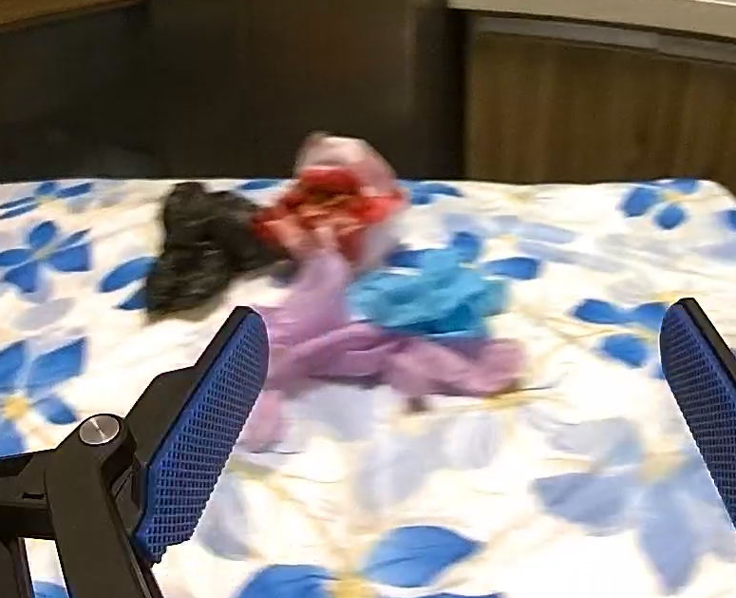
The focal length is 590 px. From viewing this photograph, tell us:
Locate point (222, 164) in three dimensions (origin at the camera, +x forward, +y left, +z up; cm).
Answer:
(118.7, 31.4, 27.1)

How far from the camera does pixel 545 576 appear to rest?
0.634ft

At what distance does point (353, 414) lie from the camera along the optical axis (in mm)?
272

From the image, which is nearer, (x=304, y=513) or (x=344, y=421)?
(x=304, y=513)

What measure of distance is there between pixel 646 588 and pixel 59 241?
0.45 meters

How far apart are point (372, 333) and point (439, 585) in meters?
0.12

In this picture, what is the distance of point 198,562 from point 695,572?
188mm

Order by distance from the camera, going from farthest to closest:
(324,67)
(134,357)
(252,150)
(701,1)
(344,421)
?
(252,150) → (324,67) → (701,1) → (134,357) → (344,421)

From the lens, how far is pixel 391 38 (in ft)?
2.67

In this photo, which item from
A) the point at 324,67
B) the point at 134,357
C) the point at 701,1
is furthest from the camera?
the point at 324,67

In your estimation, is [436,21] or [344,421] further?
[436,21]

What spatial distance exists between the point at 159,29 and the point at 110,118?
248mm

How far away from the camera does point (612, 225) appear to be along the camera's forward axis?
1.444 ft

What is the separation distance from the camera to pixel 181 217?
343mm

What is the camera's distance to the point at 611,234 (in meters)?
0.43

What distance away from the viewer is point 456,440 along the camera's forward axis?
253 mm

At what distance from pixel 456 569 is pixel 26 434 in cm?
20.9

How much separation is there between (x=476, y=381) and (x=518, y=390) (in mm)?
21

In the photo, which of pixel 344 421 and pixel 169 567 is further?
pixel 344 421

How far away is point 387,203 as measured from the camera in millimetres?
360

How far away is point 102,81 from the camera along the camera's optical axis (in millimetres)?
1174

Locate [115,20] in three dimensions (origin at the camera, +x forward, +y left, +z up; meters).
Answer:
(1.132, 0.609, 0.590)

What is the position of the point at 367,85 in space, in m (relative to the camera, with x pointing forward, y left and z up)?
(0.882, 0.006, 0.339)
